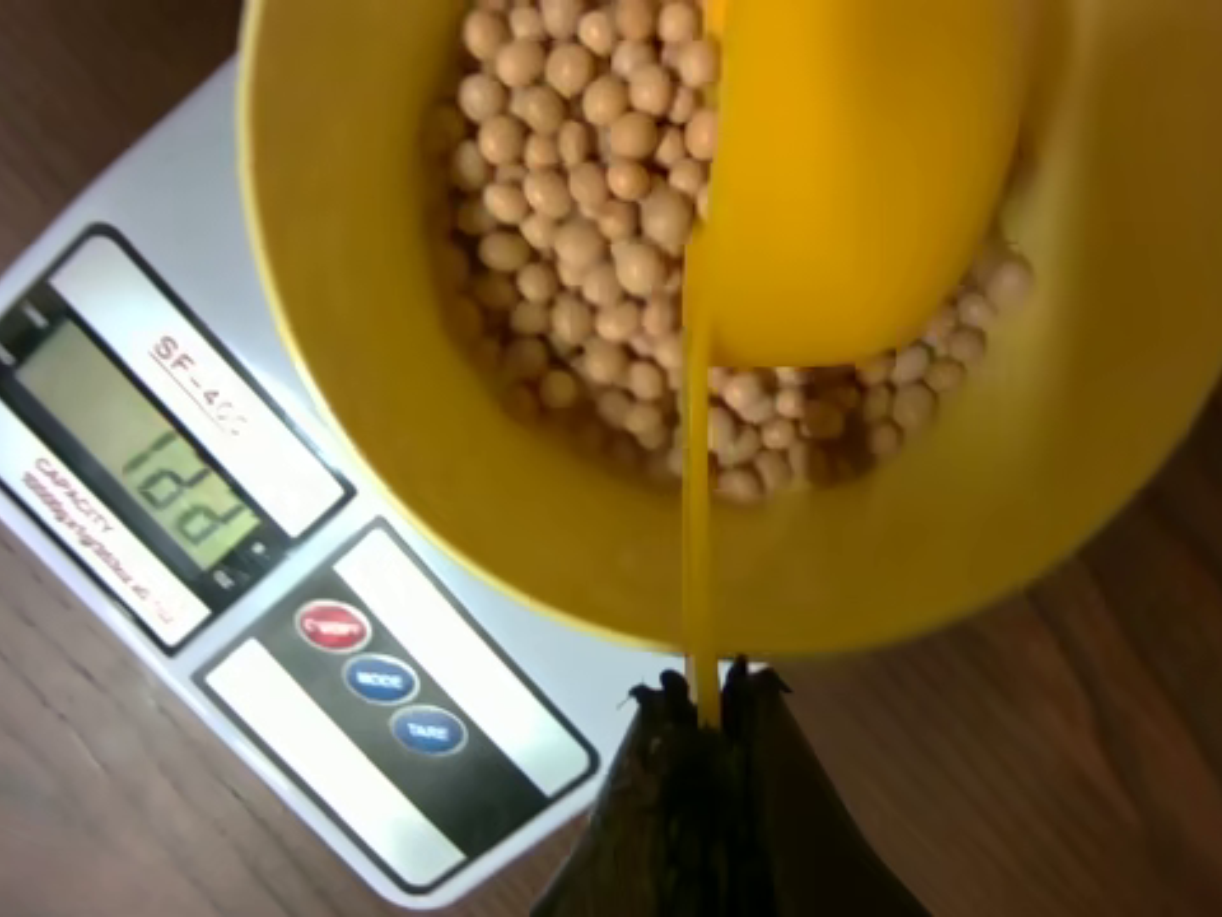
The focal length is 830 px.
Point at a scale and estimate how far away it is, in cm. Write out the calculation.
Pixel: (423, 711)
Edge pixels: (53, 224), (574, 814)
Size in pixels = √((574 − 53)² + (814 − 224)²) = 787 px
Actual size ≈ 15.1 cm
Depth = focal length × actual size / size in pixels = 830 × 15.1 / 787 = 15.9 cm
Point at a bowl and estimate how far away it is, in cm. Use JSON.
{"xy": [859, 561], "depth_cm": 11.6}
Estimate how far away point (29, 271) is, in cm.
15.1
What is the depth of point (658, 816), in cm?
6.6
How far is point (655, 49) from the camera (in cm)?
12.3
